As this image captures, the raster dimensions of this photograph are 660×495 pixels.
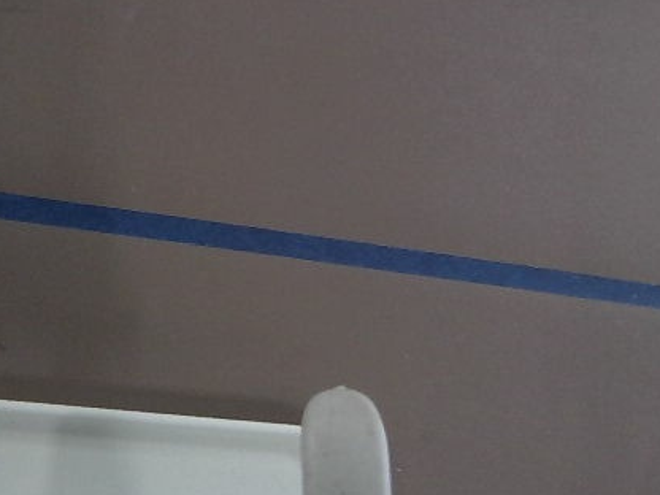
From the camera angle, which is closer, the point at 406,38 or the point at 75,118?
the point at 75,118

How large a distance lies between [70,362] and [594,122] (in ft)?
0.770

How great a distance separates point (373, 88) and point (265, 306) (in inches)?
3.93

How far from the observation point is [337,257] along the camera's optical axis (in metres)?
0.289

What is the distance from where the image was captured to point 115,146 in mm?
277

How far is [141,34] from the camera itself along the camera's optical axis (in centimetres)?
28.5

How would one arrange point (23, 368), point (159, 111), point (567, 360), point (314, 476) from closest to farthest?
point (314, 476) < point (23, 368) < point (159, 111) < point (567, 360)

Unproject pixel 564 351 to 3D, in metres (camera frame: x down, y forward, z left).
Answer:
(0.042, 0.304, -0.095)

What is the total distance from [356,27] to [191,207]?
0.101m

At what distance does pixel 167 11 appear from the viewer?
28.9cm

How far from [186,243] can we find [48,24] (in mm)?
99

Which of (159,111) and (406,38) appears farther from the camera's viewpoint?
(406,38)

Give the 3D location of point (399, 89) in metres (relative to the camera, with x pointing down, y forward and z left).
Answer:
(-0.065, 0.305, -0.028)

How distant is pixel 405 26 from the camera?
309 mm

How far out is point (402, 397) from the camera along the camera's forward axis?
0.287 metres

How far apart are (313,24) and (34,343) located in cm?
16.5

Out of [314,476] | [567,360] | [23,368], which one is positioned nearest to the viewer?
[314,476]

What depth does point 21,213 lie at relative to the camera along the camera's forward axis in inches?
10.48

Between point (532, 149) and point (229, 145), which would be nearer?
point (229, 145)

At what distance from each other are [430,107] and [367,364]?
0.356 feet

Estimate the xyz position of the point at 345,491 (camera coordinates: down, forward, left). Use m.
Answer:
(0.046, 0.141, -0.003)

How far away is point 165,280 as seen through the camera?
0.274 m

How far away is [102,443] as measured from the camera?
0.851 ft
